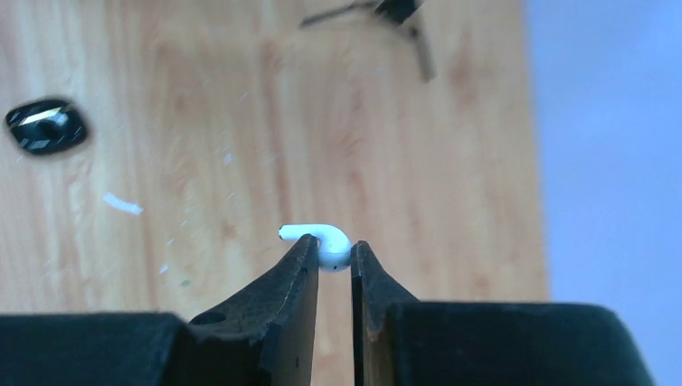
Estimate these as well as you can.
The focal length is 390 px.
1. Depth of the surface at (242, 224) from the viewer?
Approximately 41.6 centimeters.
2. Estimate depth: the surface at (559, 212).
Approximately 60.7 centimeters.
3. What is the distance between the camera and the surface at (48, 47)?
Approximately 34.6 centimeters.
4. dist the surface at (80, 79) to the surface at (48, 47)?
Approximately 3.4 centimeters.
